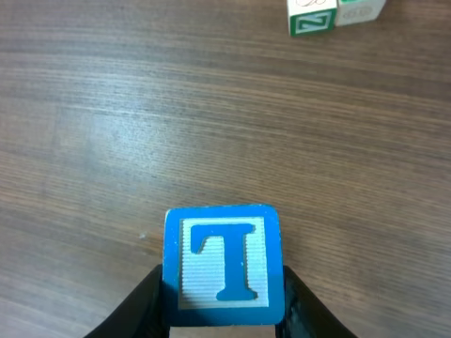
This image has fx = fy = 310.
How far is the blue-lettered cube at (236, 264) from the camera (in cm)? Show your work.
Physical span ≈ 3.2 cm
Edges: (163, 266), (282, 264)
Span in the image = √((282 − 163)² + (266 − 264)²) = 119 px
Distance from the camera = focal length × physical span / span in the image = 310 × 3.2 / 119 = 8.3 cm
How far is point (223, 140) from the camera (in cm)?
23.8
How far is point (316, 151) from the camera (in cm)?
22.2
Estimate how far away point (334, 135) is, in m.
0.220
